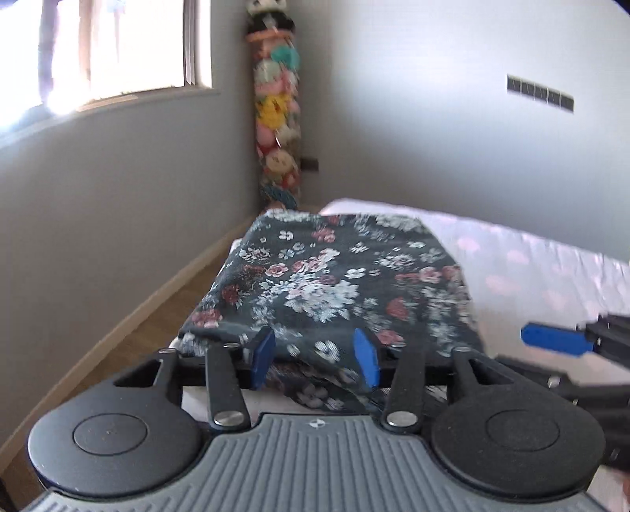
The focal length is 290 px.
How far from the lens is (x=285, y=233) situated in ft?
1.11

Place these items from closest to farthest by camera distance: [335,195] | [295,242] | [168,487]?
[168,487] → [295,242] → [335,195]

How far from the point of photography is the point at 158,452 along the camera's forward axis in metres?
0.04

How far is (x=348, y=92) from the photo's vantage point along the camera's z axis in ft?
4.86

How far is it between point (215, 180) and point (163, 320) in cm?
76.1

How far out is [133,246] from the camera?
1.07m

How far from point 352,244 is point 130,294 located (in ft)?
3.81

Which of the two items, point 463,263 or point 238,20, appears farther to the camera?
point 238,20

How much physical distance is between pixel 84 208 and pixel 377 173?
4.943ft

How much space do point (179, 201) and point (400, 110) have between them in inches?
48.91

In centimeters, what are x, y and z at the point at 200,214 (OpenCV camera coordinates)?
(-59.8, -24.5, 140.1)

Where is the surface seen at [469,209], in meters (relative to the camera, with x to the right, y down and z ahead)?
(0.870, -0.305, 1.517)

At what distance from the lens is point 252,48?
135.4 cm

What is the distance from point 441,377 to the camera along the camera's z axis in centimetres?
8.9

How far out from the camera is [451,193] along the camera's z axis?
152.2cm

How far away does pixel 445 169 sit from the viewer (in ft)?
4.84

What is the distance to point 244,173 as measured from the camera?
1.65m

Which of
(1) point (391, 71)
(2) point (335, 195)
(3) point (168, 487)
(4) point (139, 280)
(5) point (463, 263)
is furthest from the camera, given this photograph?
(2) point (335, 195)

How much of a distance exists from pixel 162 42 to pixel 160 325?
141.7 centimetres

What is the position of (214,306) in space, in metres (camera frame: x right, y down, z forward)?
(-0.086, 0.036, 0.232)

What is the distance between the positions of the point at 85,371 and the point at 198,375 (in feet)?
4.16

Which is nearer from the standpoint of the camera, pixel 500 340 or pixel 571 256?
pixel 500 340
